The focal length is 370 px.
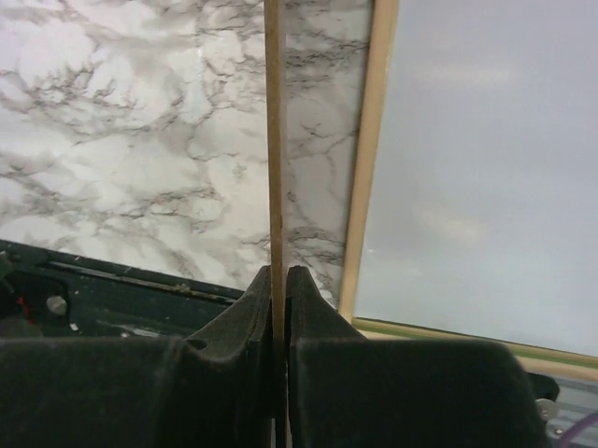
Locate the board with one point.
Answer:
(274, 140)

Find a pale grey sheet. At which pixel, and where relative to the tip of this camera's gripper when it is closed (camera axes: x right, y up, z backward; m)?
(486,168), offset (0.179, 0.074, -0.192)

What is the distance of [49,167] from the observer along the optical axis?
0.431 m

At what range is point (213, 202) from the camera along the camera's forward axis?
1.327ft

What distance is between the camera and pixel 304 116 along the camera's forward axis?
0.357m

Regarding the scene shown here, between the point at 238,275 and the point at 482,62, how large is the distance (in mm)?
325

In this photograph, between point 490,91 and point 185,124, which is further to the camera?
point 185,124

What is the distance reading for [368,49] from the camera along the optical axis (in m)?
0.328

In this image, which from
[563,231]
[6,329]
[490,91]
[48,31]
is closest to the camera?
[490,91]

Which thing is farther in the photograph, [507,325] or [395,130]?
[507,325]

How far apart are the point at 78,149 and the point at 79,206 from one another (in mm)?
70

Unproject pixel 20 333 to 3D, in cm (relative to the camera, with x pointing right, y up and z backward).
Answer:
(-40.8, -15.6, -52.5)

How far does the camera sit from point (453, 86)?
32.5 cm

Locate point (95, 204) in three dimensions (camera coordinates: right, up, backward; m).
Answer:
(-0.246, 0.025, -0.435)

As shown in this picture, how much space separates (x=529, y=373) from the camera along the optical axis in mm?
390

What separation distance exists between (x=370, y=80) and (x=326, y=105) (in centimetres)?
4.9

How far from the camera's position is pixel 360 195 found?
1.157 feet

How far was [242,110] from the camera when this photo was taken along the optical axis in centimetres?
36.7

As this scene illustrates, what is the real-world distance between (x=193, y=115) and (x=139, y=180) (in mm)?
102
